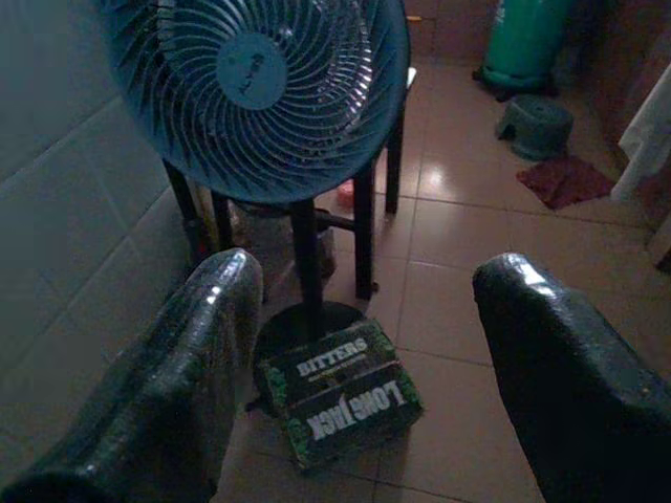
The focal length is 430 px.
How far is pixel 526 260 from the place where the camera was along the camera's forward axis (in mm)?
86

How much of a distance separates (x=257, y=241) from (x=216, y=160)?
25.80 inches

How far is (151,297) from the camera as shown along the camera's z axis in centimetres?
87.3

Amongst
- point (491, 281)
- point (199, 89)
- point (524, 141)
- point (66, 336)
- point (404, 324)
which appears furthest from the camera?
point (524, 141)

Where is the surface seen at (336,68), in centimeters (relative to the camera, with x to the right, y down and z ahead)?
(0.1, -14.6, 34.4)

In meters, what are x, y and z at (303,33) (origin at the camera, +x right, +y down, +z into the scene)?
(-0.025, -0.169, 0.331)

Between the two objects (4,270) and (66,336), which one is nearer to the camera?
(4,270)

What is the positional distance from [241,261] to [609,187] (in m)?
1.42

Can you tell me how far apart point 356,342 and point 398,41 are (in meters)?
0.52

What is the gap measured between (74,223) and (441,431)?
71.8cm

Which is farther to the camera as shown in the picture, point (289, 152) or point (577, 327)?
point (289, 152)

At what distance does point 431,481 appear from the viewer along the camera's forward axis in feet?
2.35

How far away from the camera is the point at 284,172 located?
38.8 cm

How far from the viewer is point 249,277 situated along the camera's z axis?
90mm

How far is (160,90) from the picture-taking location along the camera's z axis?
371mm

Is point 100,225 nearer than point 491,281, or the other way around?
point 491,281

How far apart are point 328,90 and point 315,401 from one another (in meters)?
0.50

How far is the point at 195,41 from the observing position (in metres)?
0.34

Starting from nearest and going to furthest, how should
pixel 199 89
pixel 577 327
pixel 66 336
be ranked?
pixel 577 327 < pixel 199 89 < pixel 66 336

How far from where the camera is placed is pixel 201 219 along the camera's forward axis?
902mm

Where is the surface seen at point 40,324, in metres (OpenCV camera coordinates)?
(-0.436, 0.114, 0.622)

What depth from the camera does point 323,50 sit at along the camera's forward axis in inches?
13.28

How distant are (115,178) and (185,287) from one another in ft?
2.47
